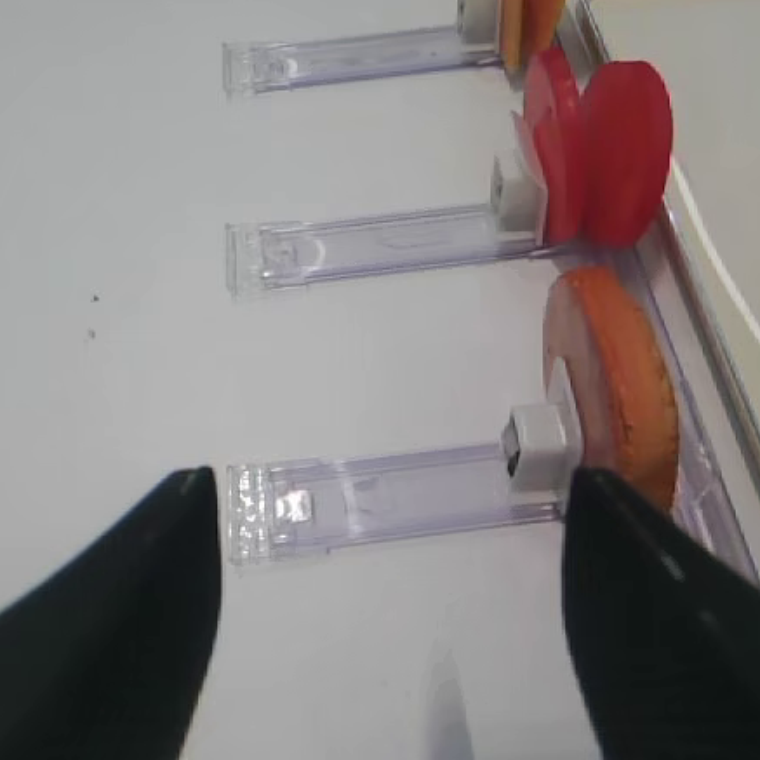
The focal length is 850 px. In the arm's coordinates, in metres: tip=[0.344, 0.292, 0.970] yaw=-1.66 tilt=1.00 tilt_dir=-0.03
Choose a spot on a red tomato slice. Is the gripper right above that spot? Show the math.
Red tomato slice: at (623, 106)
Where the gripper would land: (437, 742)
Error right in the image ≈ 0.085 m
Error up in the image ≈ 0.215 m
Image right, in the arm's axes = (cos(yaw), sin(yaw)) = (cos(-1.66), sin(-1.66)) = (-0.089, -0.996)
Image up, in the arm's axes = (-sin(yaw), cos(yaw)) = (0.996, -0.089)
Move = error right × image right + error up × image up = 0.085 × (-0.089, -0.996) + 0.215 × (0.996, -0.089) = (0.207, -0.104) m
Target = tip + move = (0.344, 0.292) + (0.207, -0.104) = (0.551, 0.188) m
Distance to move = √(0.207² + (-0.104)²) = 0.232 m
Lined up (within 0.02 m)? 0.232 ≥ 0.02, so no
